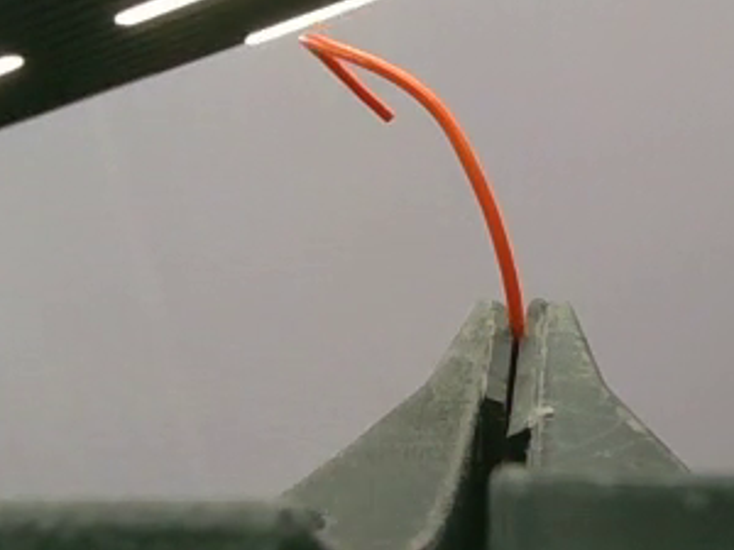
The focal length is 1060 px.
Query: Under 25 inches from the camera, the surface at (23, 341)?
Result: No.
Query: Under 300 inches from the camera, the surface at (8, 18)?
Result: Yes.
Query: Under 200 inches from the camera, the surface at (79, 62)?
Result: Yes.
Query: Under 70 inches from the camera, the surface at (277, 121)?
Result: Yes.
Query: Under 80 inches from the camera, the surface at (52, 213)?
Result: Yes.
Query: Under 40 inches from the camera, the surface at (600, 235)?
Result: Yes.
